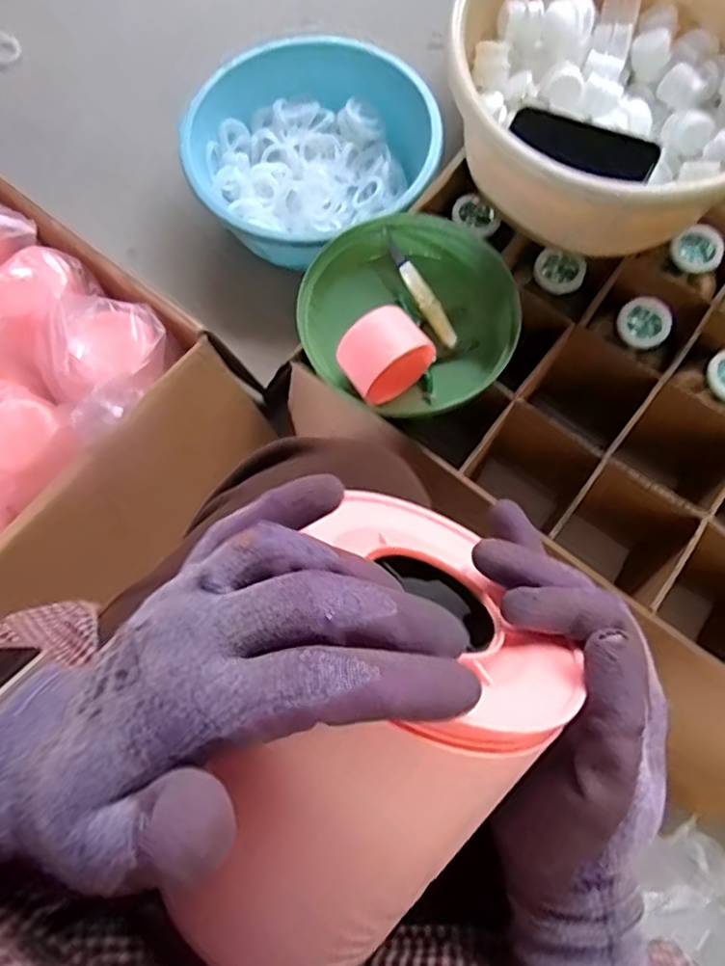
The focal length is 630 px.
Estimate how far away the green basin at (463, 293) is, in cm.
68.6
